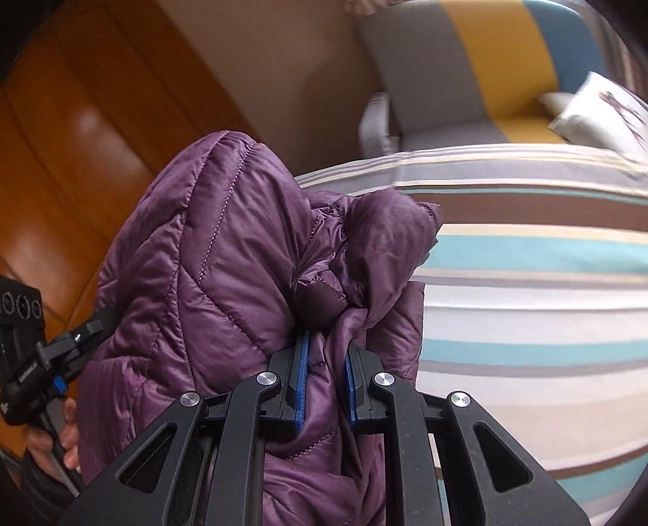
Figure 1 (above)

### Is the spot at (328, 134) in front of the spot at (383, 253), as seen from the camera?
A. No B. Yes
A

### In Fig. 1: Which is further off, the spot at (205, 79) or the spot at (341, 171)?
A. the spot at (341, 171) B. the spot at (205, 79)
B

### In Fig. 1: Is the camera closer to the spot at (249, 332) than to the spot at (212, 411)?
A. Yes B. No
B

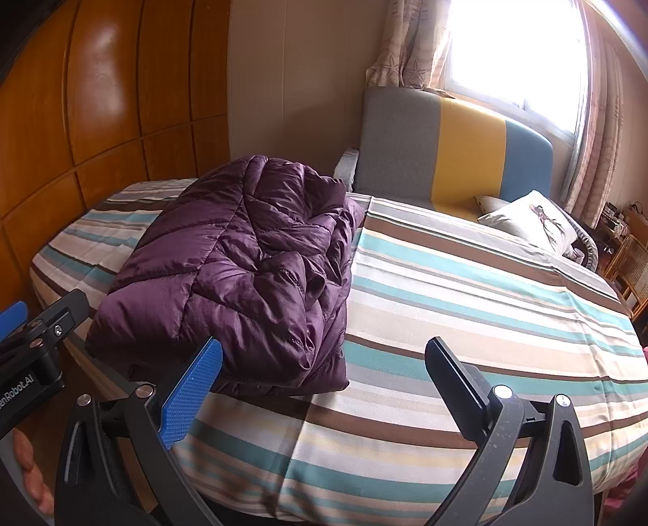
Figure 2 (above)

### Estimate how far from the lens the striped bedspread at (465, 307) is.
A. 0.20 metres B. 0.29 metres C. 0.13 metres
B

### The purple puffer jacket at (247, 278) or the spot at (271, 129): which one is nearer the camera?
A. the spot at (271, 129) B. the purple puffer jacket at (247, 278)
B

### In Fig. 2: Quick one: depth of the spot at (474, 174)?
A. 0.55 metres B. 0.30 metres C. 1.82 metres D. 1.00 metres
D

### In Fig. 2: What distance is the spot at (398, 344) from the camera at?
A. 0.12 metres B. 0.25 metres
B

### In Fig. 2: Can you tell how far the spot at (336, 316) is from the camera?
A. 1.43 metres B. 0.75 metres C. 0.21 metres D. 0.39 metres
C

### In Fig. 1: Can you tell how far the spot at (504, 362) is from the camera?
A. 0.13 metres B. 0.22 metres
A

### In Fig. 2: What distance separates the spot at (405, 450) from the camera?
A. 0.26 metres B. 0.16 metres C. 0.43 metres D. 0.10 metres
B

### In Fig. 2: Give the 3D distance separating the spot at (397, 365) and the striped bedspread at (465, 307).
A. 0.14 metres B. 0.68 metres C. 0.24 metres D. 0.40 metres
A

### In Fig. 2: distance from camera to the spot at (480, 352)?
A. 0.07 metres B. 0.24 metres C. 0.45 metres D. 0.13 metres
B

